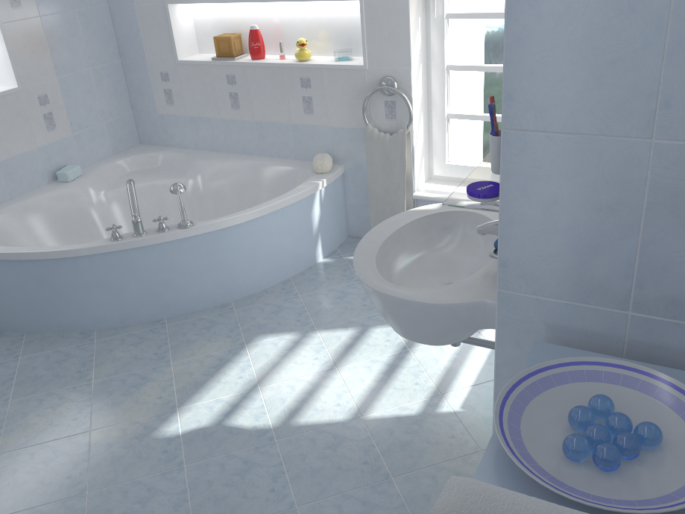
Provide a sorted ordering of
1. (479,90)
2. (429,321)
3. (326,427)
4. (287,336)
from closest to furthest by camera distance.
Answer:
(429,321), (326,427), (287,336), (479,90)

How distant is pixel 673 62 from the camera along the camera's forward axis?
1.01m

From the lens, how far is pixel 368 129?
11.5 feet

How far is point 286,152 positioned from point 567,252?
285 cm

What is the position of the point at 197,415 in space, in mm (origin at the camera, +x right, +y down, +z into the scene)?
(-568, 622, 2614)

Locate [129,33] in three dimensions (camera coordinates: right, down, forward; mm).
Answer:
(-1306, -1366, 4080)

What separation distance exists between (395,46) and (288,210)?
3.23 ft

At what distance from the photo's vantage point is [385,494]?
85.5 inches

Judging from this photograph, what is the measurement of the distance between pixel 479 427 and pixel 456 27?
2001 millimetres

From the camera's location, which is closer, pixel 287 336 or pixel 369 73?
pixel 287 336

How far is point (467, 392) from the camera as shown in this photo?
8.51 feet

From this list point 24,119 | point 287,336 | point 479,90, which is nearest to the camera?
point 287,336

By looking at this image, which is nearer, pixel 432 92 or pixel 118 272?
pixel 118 272

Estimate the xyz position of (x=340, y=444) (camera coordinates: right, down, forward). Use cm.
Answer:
(-1, 68, 240)

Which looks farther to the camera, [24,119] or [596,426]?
[24,119]

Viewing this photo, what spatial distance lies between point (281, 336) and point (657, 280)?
6.88ft

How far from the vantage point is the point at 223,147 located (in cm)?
412

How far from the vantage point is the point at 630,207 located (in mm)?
1138

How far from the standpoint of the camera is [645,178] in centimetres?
111

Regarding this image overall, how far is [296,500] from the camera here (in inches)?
86.1

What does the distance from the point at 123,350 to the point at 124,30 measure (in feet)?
6.93

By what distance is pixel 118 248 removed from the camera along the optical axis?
306 centimetres

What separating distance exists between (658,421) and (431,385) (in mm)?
1631
